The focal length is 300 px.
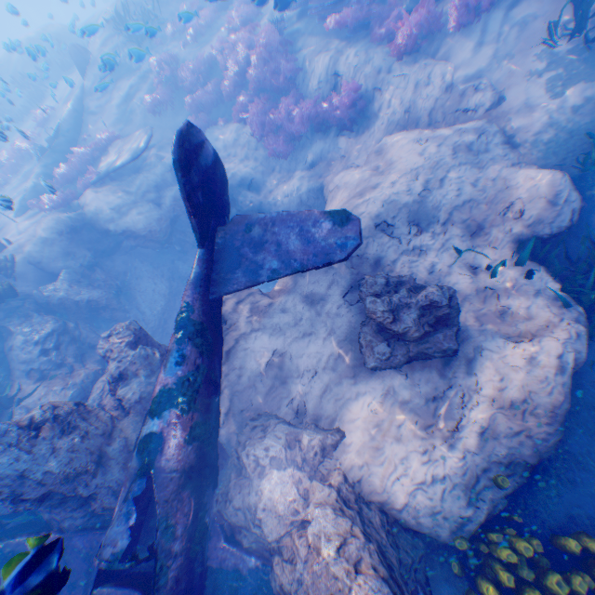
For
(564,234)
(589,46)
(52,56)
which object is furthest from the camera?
(52,56)

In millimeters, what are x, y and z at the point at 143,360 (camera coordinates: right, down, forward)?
(-2927, 1194, 5660)

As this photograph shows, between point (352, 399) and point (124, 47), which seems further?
point (124, 47)

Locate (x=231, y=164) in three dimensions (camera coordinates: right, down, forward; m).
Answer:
(-2.66, -5.33, 11.89)

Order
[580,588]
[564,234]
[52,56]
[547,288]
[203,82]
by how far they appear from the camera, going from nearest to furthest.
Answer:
1. [580,588]
2. [547,288]
3. [564,234]
4. [203,82]
5. [52,56]

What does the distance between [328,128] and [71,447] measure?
1099cm

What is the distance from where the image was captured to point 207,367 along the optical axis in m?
4.48

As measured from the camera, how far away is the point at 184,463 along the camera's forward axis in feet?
12.6

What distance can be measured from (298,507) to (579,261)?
6.09 meters

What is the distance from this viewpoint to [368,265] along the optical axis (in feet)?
19.2

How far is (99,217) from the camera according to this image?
11188 millimetres

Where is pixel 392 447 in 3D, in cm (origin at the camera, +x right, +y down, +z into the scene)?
(130, 205, 405)

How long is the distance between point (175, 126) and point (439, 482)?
53.2 feet

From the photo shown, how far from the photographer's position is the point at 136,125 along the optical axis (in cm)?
1420

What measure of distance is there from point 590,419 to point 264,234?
5534 millimetres

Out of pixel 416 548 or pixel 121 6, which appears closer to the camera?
pixel 416 548

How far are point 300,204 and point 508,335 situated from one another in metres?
7.51

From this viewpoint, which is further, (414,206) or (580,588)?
(414,206)

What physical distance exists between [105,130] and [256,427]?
1656cm

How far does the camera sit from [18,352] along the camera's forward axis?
817 cm

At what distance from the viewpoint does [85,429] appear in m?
4.63

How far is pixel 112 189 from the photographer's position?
40.0 feet

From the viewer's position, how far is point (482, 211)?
19.5ft
